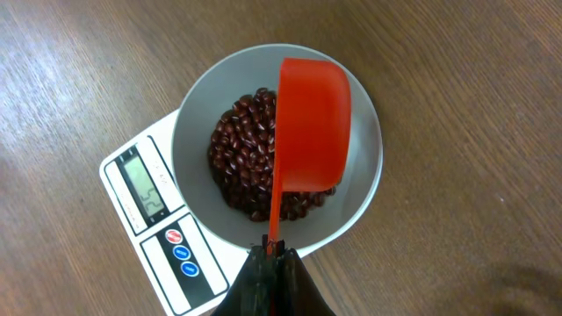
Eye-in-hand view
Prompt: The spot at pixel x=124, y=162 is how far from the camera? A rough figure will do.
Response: around 242 mm

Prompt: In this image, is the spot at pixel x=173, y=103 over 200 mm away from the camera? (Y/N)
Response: Y

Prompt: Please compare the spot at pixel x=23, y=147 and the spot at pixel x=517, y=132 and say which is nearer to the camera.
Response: the spot at pixel x=517, y=132

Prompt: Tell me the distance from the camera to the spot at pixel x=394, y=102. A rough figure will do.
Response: around 241 mm

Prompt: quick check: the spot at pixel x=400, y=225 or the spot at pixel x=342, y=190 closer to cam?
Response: the spot at pixel x=342, y=190

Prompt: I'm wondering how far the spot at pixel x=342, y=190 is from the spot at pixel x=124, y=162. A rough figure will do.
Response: around 183 mm

